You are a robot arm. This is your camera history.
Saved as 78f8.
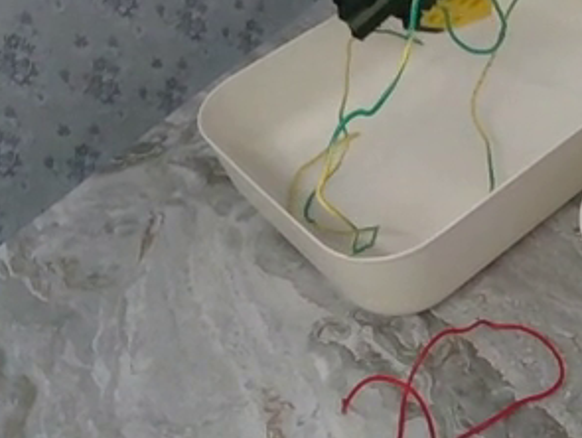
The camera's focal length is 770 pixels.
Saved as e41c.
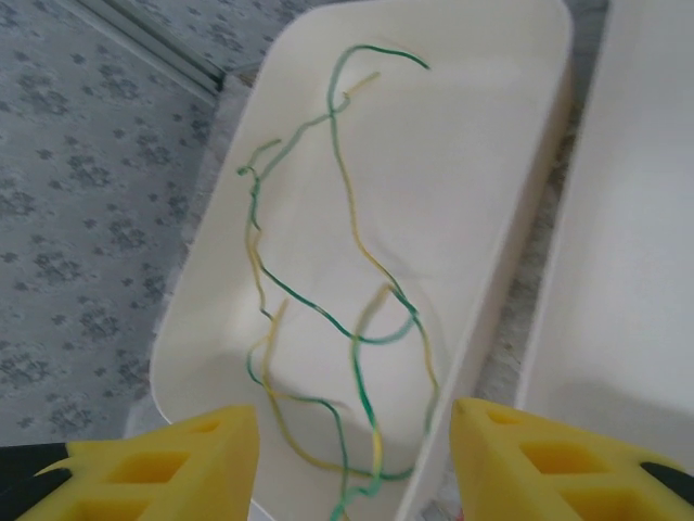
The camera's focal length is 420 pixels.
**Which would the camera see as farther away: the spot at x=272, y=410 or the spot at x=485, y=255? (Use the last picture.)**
the spot at x=272, y=410

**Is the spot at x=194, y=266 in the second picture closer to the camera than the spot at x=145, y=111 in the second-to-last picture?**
yes

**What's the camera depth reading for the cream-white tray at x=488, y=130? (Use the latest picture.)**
about 12.6 inches

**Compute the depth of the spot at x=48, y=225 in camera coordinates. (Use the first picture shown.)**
about 27.2 inches

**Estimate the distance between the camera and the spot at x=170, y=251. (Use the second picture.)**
about 23.2 inches

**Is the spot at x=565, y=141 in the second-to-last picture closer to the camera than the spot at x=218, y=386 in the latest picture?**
no

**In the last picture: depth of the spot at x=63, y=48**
about 18.1 inches

